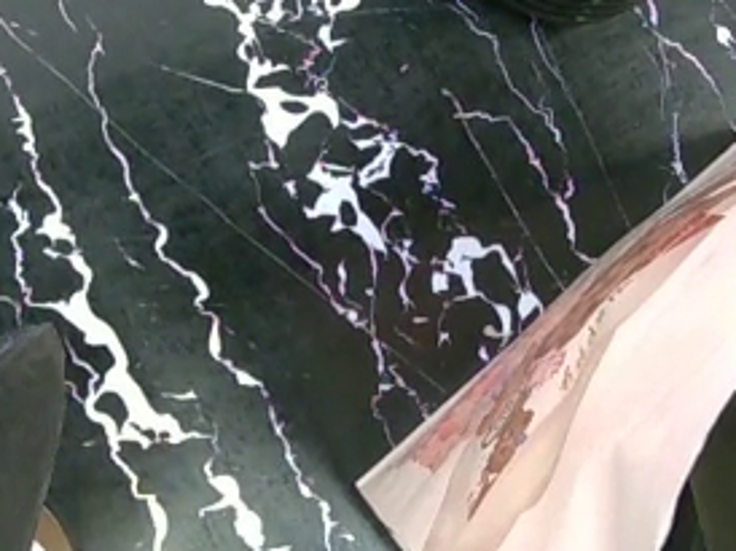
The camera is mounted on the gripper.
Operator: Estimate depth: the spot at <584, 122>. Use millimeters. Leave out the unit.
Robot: 393
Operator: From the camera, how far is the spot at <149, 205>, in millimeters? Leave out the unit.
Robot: 370
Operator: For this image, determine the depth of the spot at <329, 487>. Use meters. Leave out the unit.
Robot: 0.378
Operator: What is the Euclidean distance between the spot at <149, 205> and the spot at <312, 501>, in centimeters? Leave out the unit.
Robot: 12.0
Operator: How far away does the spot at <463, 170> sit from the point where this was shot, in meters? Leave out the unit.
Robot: 0.386
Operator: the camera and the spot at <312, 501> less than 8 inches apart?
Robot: no
